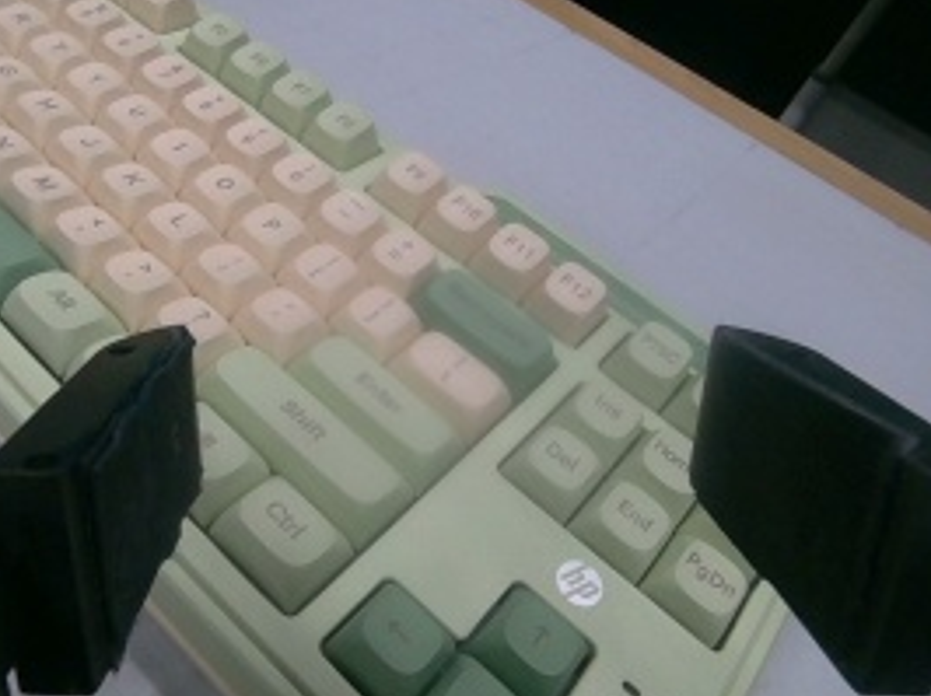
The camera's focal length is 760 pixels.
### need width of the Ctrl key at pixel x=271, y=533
0.8 inches

